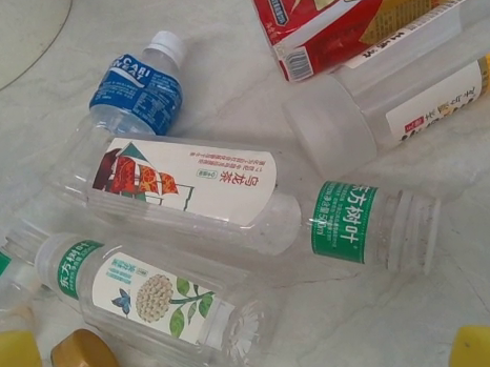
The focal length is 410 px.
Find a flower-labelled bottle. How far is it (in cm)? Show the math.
Pixel: (191, 310)
Endpoints: (132, 345), (176, 250)
Size in the image = √((176 − 132)² + (345 − 250)²) = 105 px
Physical size ≈ 5.4 cm
Depth = focal length × physical size ÷ size in the image = 410 × 5.4 ÷ 105 = 21.1 cm
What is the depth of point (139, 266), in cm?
22.4
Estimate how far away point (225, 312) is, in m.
0.197
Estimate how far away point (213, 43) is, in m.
0.382
